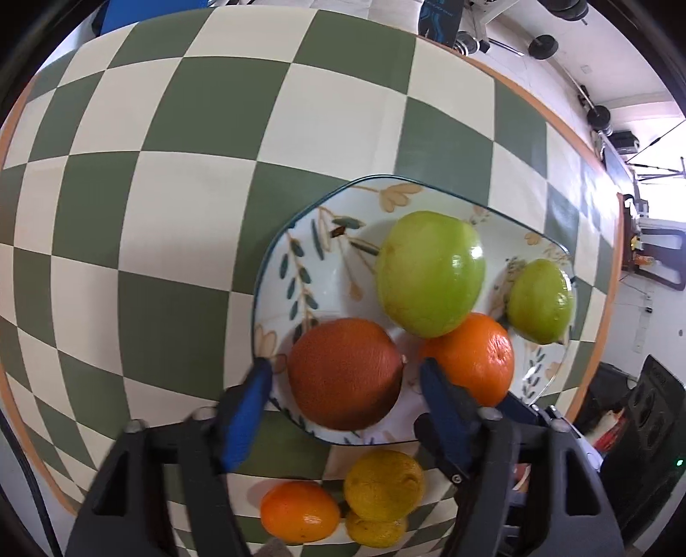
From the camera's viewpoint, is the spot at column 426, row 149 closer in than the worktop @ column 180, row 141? No
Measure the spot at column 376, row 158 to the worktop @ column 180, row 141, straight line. About 0.120m
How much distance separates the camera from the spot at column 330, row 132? About 0.134m
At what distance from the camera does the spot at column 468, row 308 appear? About 0.110m
